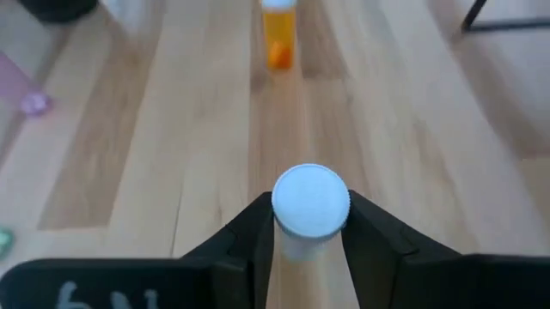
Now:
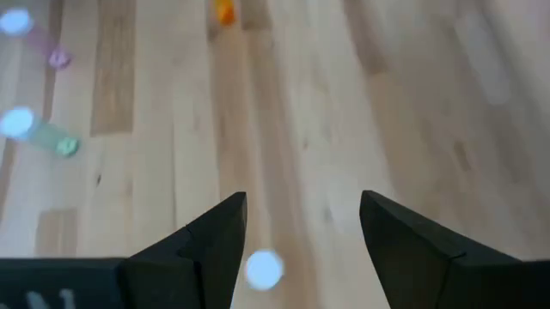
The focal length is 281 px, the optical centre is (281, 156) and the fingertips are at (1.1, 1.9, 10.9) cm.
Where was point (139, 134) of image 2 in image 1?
[119, 227]
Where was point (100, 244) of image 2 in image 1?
out of view
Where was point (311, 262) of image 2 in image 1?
out of view
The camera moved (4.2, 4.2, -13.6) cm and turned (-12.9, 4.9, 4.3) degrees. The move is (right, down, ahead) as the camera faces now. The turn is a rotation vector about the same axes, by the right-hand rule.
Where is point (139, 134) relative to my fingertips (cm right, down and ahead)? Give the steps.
Match in image 1: (119, 227)
Lens distortion: small
Without the rotation = (119, 227) rotated by (12.9, -4.9, -4.3) degrees = (96, 177)
Parallax in x = 96 - 139 = -43 px
Pixels from centre = 96 - 281 = -185 px
Depth = (focal length * move right - pixels from centre * move ahead) / parallax = (281 * 4.2 - (-185) * (-13.6)) / (-43) = (1180.2 - 2516) / (-43) = -1335.8 / (-43) = 31.1 cm
Right of the camera = (x - centre x) * depth / focal length = (139 - 281) * 31.1 / 281 = -15.7 cm
Down from the camera = (y - centre y) * depth / focal length = (134 - 156) * 31.1 / 281 = -2.4 cm
From the fingertips = (right, down, depth) - fingertips = (-15.7, -2.4, 31.1) - (1.1, 1.9, 10.9) = (-16.8, -4.3, 20.2) cm
Would closing now pinch that exact spot? no
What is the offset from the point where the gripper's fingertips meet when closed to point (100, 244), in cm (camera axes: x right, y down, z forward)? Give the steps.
Match in image 1: out of view, so can't triangulate
Estimated depth: about 25.8 cm
Right of the camera: about -16.9 cm
Down from the camera: about 8.2 cm
From the fingertips = (right, down, depth) - fingertips = (-16.9, 8.2, 25.8) - (1.1, 1.9, 10.9) = (-18.0, 6.3, 14.9) cm
Would closing now pinch that exact spot? no
